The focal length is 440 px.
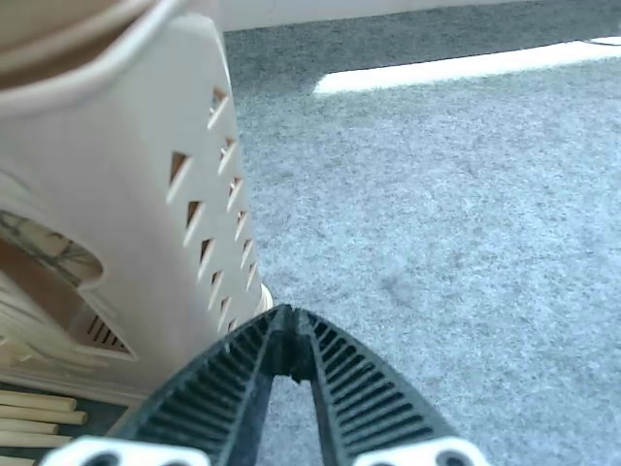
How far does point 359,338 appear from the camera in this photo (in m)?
0.207

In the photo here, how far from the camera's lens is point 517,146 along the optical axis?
0.299m

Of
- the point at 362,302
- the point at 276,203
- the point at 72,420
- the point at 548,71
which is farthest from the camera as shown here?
the point at 548,71

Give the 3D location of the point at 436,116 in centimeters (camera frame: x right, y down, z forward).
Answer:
(8.3, -8.6, 32.1)

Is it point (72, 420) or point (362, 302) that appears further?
point (362, 302)

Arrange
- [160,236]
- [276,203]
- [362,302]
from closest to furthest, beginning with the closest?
[160,236]
[362,302]
[276,203]

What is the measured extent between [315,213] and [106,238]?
0.173 metres

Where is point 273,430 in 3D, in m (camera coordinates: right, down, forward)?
(-0.020, 0.081, 0.180)

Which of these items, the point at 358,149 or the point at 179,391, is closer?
the point at 179,391

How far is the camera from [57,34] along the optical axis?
0.225 ft

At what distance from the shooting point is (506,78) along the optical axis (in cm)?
35.4

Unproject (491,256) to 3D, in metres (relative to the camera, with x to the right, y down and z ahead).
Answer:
(0.092, 0.013, 0.238)

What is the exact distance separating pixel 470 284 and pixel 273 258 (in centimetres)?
10.4

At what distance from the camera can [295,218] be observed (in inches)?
10.07

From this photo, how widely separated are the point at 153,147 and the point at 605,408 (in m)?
0.204

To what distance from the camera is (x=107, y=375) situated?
0.170 metres

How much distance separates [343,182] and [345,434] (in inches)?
8.30

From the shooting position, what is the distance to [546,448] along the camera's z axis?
6.91 inches

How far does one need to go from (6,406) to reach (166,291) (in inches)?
5.04

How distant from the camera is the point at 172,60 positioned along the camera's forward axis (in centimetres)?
8.5

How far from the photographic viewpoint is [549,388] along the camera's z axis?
19.1 cm
